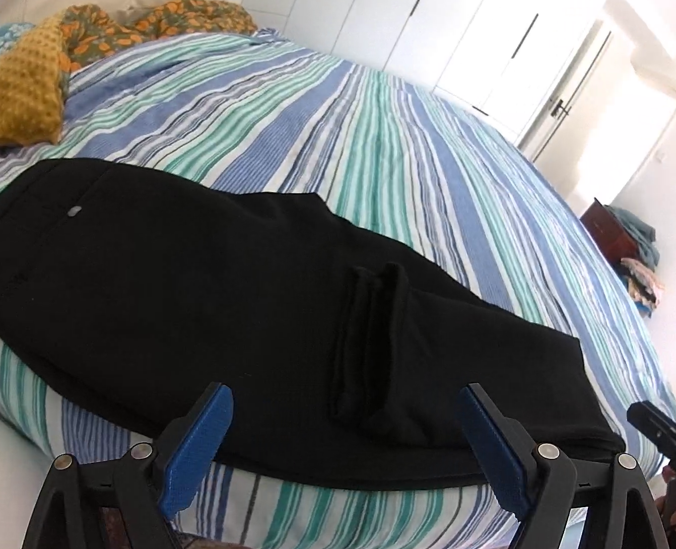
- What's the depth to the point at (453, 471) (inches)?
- ~5.8 inches
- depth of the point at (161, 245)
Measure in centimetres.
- ~17.8 centimetres
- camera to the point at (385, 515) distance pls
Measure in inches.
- ~5.0 inches
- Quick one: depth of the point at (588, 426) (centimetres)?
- ~19.5 centimetres
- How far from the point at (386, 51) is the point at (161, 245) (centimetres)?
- ~222.8 centimetres
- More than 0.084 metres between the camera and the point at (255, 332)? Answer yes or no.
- Yes
